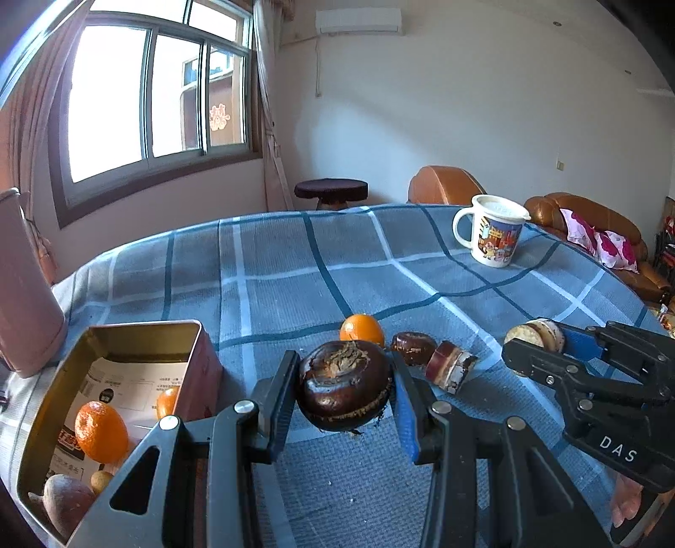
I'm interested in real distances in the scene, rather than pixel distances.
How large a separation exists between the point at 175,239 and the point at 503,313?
0.45 metres

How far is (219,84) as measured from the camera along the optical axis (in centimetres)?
141.5

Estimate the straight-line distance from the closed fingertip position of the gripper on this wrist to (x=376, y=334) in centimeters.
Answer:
7.8

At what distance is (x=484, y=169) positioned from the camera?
79.85 inches

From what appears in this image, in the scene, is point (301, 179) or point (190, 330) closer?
point (190, 330)

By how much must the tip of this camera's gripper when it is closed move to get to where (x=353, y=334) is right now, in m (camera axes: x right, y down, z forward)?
(0.011, 0.000, 0.071)

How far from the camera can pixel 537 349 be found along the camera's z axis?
0.353ft

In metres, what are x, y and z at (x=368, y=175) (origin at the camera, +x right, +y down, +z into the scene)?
(0.272, -1.112, 2.334)

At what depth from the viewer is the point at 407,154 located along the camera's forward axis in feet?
7.03

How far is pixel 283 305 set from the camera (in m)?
0.27

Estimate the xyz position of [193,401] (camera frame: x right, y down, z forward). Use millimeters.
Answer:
(-91, 69, 132)

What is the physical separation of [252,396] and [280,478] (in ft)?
0.28

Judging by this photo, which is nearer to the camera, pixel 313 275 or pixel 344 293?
pixel 344 293

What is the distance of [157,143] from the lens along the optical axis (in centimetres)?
103.1

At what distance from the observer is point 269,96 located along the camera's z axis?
69.41 inches

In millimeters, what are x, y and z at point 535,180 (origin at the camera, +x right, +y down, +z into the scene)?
(2013, -1136, 1917)

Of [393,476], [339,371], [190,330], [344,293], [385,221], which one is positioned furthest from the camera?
[385,221]

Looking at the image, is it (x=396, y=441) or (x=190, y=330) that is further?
(x=190, y=330)

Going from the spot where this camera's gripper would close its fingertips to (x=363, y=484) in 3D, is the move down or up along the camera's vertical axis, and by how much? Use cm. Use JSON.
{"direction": "down", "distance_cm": 7.9}

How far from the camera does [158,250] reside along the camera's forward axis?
30.5 cm

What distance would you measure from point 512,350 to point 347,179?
2.34 meters

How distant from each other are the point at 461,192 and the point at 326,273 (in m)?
1.15

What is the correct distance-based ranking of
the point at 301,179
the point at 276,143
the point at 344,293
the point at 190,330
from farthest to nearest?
the point at 301,179 > the point at 276,143 > the point at 344,293 > the point at 190,330

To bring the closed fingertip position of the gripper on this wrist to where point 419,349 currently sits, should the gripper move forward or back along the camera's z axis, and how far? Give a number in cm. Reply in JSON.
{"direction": "forward", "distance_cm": 5.5}

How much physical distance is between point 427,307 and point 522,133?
2.71 m

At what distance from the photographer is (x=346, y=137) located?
2162 millimetres

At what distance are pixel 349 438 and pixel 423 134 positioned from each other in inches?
99.69
